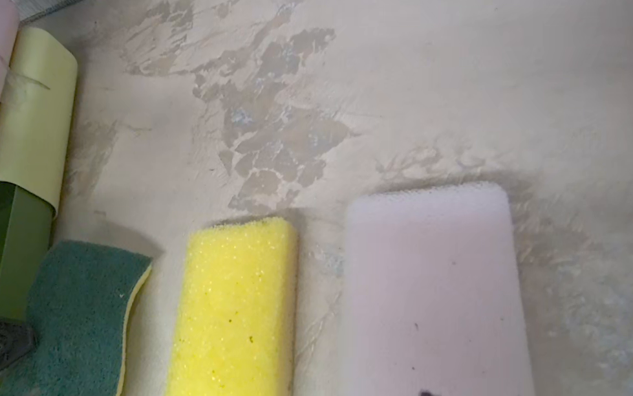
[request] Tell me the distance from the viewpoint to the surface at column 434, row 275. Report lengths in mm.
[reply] 202
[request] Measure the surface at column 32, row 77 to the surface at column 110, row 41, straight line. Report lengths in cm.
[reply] 12.3
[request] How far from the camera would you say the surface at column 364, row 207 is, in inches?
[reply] 9.0
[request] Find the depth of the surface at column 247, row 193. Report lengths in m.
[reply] 0.295
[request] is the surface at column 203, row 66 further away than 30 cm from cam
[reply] Yep.
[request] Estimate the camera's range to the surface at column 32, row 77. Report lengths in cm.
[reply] 37.0
